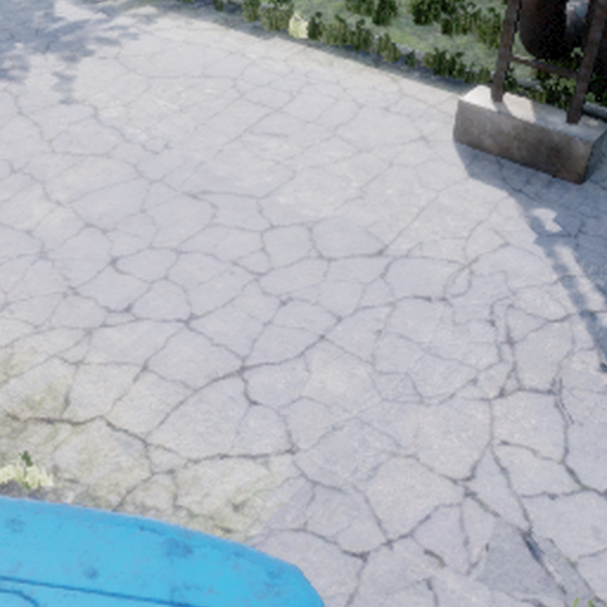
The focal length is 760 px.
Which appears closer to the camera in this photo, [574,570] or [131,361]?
[574,570]

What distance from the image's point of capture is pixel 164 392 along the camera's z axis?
6.58 meters

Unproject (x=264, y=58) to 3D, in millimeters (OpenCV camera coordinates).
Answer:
(-635, -3929, 11880)

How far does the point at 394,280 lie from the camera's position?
306 inches

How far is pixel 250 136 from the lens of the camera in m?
9.98

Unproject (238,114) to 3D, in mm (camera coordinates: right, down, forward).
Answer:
(-919, -2647, 10423)

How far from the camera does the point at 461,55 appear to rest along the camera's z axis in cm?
1115

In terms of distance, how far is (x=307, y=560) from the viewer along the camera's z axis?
5431 millimetres

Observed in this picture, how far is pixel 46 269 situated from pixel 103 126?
121 inches

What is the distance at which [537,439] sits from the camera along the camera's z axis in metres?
6.27

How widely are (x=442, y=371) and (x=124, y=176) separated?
15.4 ft

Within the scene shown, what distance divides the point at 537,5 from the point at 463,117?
154cm

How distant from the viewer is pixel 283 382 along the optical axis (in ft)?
21.9

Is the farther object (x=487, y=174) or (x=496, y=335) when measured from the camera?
(x=487, y=174)

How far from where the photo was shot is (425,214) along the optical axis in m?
8.66

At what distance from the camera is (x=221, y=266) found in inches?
311

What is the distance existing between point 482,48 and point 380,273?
622 cm

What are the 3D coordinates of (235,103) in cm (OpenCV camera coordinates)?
(-98, -289, 1069)

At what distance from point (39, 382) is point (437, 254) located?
4197mm

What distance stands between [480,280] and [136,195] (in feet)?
13.4

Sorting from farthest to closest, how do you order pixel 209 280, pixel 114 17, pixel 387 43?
pixel 114 17
pixel 387 43
pixel 209 280

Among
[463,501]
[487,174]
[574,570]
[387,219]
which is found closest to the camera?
[574,570]
